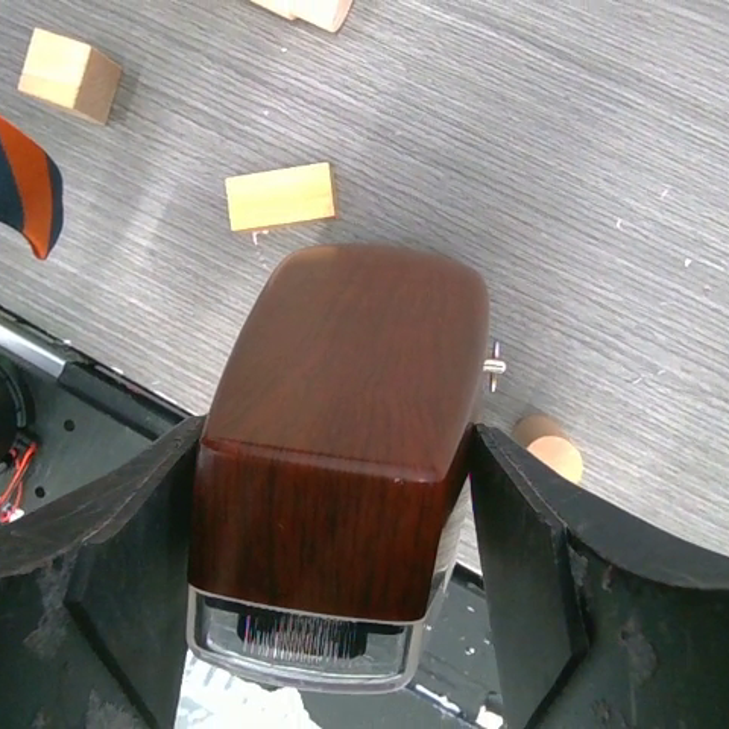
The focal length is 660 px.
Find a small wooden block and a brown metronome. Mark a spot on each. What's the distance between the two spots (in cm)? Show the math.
Small wooden block: pixel (70, 76), depth ~ 29.5 cm
Brown metronome: pixel (330, 474), depth ~ 11.4 cm
Offset in the image plane ~ 19.5 cm
Depth offset = 29.5 - 11.4 = 18.1 cm
Distance = sqrt(offset in the image plane**2 + depth offset**2) = sqrt(19.5**2 + 18.1**2) = 26.6 cm
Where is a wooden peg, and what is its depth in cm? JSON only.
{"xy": [541, 433], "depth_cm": 27.9}
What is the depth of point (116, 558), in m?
0.088
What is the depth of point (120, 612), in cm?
9.0
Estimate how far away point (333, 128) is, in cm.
30.9
